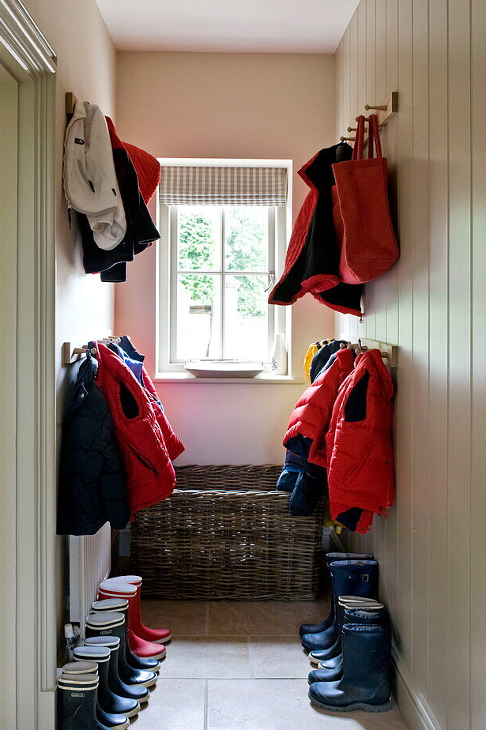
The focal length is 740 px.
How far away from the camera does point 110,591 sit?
263cm

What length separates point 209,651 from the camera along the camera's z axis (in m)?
2.75

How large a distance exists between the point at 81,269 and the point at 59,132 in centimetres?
52

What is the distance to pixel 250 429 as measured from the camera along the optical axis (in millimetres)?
3730

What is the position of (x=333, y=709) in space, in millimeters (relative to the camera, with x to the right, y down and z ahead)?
(288, 1103, 2337)

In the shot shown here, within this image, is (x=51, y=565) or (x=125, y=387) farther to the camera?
(x=125, y=387)

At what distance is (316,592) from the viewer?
3220 millimetres

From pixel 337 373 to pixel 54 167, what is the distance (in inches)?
48.4

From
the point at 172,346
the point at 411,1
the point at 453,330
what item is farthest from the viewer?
the point at 172,346

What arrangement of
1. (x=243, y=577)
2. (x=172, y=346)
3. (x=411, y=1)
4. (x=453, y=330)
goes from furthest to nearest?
(x=172, y=346) → (x=243, y=577) → (x=411, y=1) → (x=453, y=330)

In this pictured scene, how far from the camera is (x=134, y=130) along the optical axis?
3.65 metres

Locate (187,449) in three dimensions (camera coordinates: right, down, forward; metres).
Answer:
(-0.28, 0.43, 3.73)

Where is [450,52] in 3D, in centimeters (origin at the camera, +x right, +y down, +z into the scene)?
(51, -78, 185)

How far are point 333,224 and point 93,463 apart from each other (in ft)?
4.07

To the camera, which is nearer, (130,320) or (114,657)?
(114,657)

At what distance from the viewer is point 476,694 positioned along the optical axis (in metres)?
1.64

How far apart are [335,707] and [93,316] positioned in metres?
1.72

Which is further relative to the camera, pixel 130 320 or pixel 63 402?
pixel 130 320

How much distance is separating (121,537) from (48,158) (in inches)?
84.6

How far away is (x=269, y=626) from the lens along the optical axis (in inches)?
117

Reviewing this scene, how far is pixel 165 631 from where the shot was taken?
284 centimetres

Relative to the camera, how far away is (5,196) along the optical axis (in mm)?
2084

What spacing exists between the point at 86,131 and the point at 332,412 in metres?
1.29
